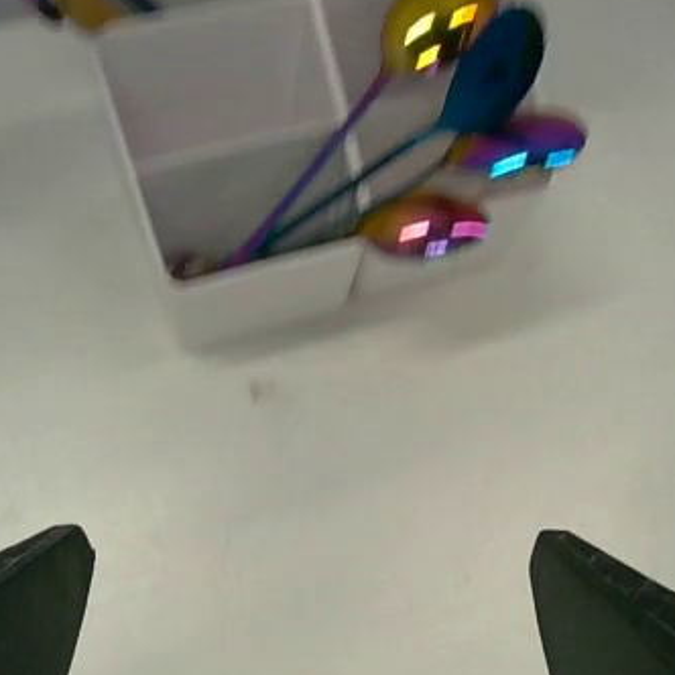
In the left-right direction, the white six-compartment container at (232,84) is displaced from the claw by 4.5 cm to the left.
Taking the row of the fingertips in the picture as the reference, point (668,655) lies below it.
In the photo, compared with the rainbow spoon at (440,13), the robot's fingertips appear lower.
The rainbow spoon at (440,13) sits 26.1 cm from the gripper's fingertips.
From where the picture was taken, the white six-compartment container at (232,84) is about 36.1 cm away.
